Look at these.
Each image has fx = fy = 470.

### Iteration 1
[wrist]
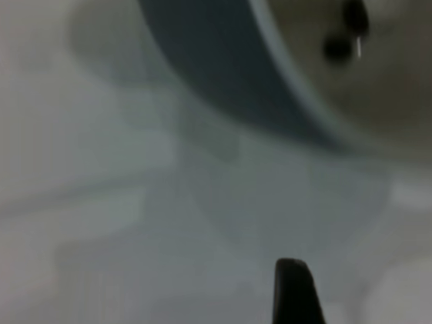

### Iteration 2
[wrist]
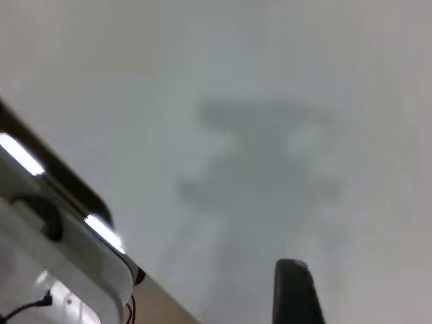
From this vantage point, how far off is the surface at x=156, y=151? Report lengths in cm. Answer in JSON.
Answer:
{"result_cm": 48.7}
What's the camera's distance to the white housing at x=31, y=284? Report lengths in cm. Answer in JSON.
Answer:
{"result_cm": 76.1}
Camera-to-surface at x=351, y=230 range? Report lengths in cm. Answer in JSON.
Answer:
{"result_cm": 50.4}
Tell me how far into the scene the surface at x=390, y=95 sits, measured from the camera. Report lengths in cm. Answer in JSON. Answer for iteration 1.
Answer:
{"result_cm": 19.2}
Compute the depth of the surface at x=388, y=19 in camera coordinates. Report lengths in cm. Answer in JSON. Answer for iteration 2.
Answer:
{"result_cm": 47.8}
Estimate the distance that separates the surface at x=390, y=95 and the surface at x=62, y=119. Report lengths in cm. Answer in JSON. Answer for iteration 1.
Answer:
{"result_cm": 12.8}
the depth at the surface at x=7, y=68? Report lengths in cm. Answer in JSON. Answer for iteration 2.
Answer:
{"result_cm": 47.3}
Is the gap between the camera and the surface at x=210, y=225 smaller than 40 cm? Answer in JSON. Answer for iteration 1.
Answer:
{"result": true}
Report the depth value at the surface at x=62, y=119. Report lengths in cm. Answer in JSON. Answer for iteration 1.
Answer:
{"result_cm": 16.4}
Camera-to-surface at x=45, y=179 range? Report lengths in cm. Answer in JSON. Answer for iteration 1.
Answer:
{"result_cm": 16.9}
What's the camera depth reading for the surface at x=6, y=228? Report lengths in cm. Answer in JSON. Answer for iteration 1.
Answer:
{"result_cm": 17.0}
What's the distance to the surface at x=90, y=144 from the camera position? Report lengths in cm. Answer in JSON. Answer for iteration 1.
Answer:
{"result_cm": 16.9}
